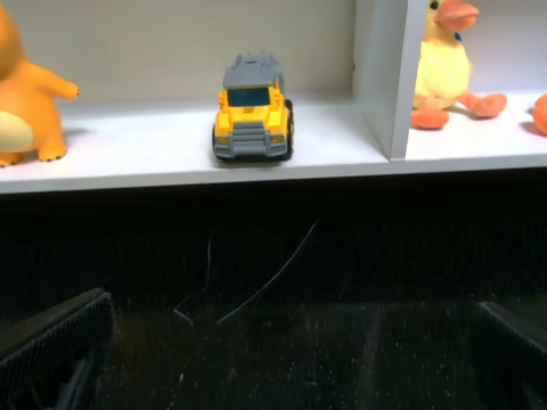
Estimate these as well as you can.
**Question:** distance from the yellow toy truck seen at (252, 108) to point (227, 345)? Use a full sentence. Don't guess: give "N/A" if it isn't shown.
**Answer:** Point (227, 345) lies at a distance from the yellow toy truck seen at (252, 108) of about 17.8 centimetres.

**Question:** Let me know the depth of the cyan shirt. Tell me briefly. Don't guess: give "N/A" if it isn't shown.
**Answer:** N/A

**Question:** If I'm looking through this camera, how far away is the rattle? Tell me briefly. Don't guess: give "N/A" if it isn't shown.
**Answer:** N/A

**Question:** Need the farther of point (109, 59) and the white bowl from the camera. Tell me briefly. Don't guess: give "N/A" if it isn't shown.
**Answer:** N/A

